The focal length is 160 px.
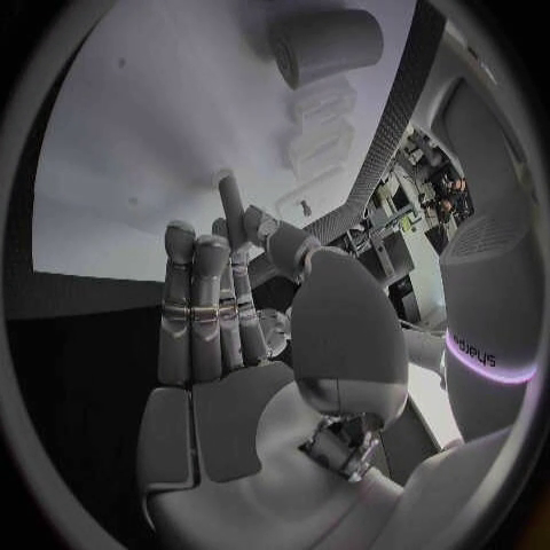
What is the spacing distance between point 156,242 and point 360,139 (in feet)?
0.869

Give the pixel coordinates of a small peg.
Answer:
[228, 206]

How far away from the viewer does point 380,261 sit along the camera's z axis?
3.603ft

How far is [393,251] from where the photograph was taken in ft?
3.460

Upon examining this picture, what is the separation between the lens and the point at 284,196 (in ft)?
0.654

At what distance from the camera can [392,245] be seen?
41.72 inches

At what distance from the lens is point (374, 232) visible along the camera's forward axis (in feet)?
3.505

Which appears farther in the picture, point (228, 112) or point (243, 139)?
point (243, 139)

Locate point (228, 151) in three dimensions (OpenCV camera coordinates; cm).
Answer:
(-3.3, -7.7, 10.4)

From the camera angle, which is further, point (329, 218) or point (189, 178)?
point (329, 218)

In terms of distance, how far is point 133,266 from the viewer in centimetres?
14.8

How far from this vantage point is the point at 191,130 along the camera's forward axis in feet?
0.245

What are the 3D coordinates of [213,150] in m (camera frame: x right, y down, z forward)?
(-0.043, -0.074, 0.097)

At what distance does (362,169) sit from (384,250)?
1128mm

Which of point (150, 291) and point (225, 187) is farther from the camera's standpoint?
point (150, 291)

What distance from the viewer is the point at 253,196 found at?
17.1 centimetres

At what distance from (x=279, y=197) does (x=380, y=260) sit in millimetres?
1264
